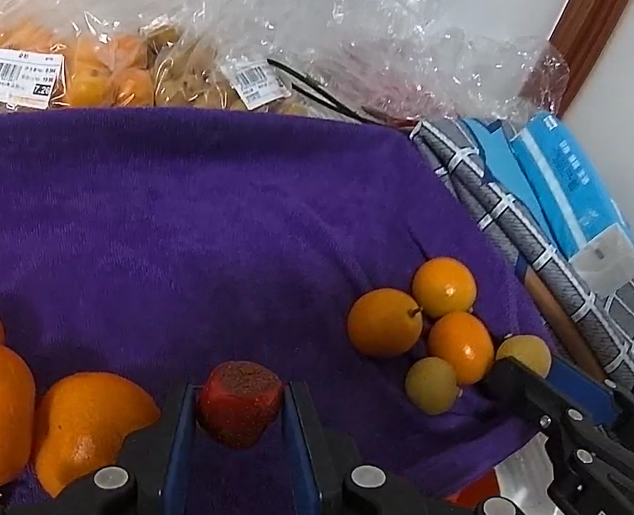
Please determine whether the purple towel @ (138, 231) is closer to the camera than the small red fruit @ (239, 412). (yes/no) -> no
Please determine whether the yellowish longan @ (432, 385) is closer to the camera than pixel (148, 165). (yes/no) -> yes
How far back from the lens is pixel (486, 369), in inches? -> Roughly 8 in.
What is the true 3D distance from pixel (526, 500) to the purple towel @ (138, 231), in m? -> They're about 0.24 m apart.
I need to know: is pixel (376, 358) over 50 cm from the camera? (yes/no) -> no
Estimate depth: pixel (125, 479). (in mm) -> Estimated at 69 mm.
